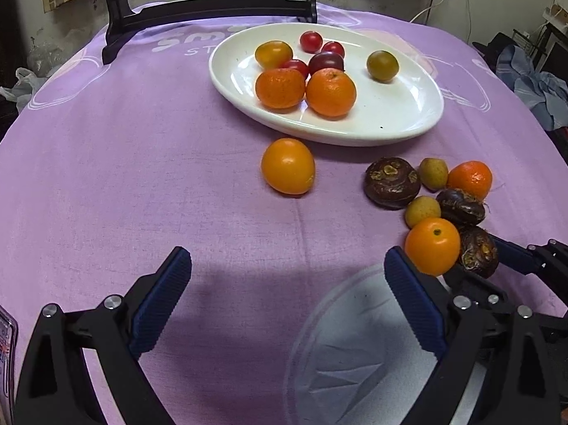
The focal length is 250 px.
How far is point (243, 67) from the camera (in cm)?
27.0
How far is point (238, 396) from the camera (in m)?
0.097
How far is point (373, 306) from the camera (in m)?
0.134
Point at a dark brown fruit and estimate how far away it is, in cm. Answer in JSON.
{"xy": [392, 184], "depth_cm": 16.5}
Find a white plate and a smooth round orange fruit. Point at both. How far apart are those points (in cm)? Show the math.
White plate: at (404, 108), depth ≈ 24.7 cm
Smooth round orange fruit: at (287, 162), depth ≈ 16.1 cm
Difference in the image plane ≈ 14.4 cm
Depth difference = 24.7 - 16.1 = 8.6 cm
Total distance = √(difference in the image plane² + depth difference²) = √(14.4² + 8.6²) = 16.8 cm
